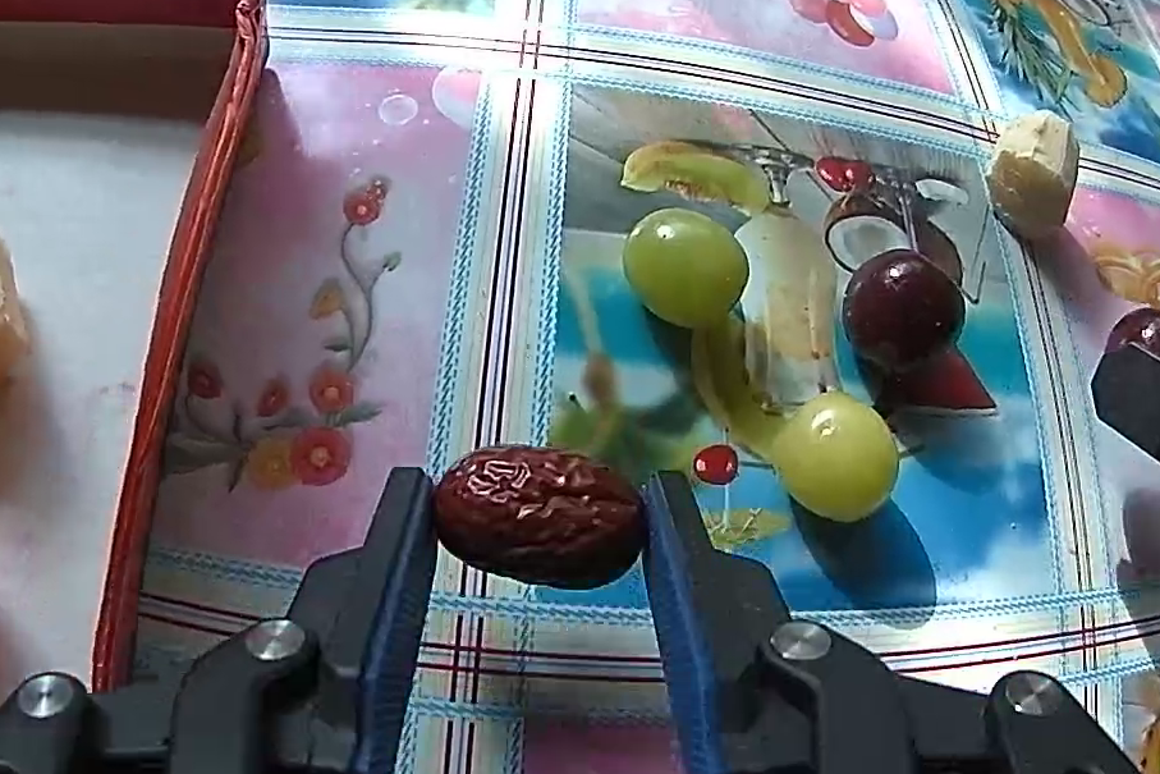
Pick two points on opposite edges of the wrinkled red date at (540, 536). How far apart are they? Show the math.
Real size ≈ 2.1 cm
Opposite edges: (540, 447), (540, 585)
Size in the image = 585 - 447 = 138 px
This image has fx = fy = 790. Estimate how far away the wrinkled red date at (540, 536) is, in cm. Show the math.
Distance = focal length * real size / size in the image = 790 * 2.1 / 138 = 12.0 cm
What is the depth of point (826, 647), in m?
0.077
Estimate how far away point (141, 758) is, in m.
0.065
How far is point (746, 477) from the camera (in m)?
0.154
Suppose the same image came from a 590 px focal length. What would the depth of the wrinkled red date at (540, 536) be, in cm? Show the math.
Distance = focal length * real size / size in the image = 590 * 2.1 / 138 = 9.0 cm
